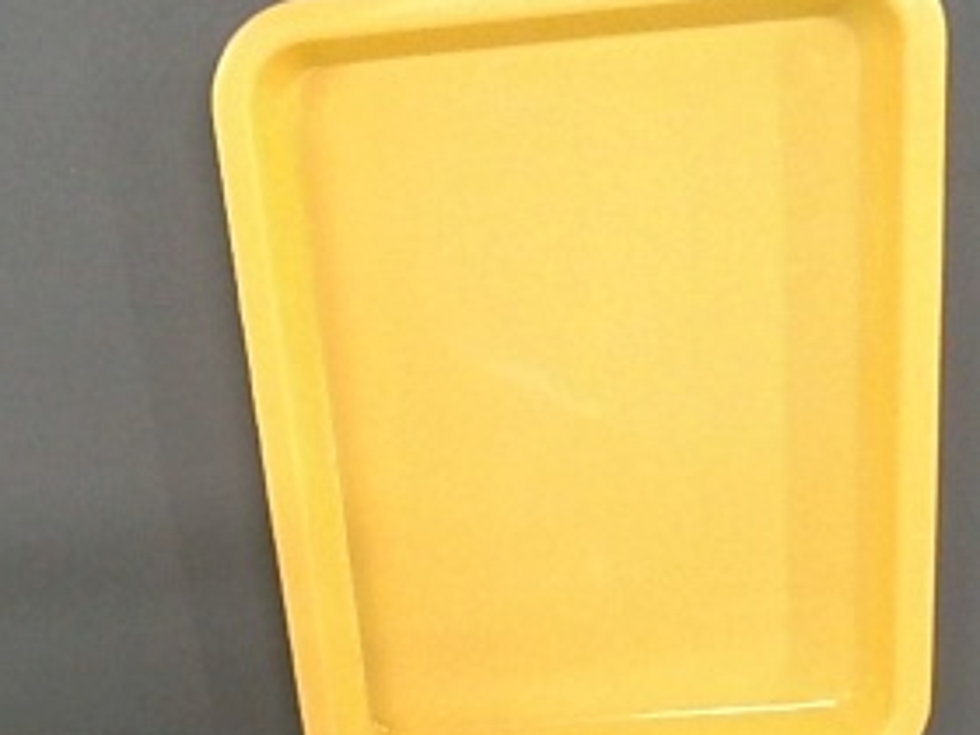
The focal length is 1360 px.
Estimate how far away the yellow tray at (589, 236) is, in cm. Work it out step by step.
Physical size ≈ 26.5 cm
Edge pixels: (258, 414), (935, 355)
Size in pixels = √((935 − 258)² + (414 − 355)²) = 680 px
Distance from the camera = focal length × physical size ÷ size in pixels = 1360 × 26.5 ÷ 680 = 53.0 cm
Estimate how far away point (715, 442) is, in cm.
55.9
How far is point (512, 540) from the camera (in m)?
0.58
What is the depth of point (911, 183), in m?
0.50
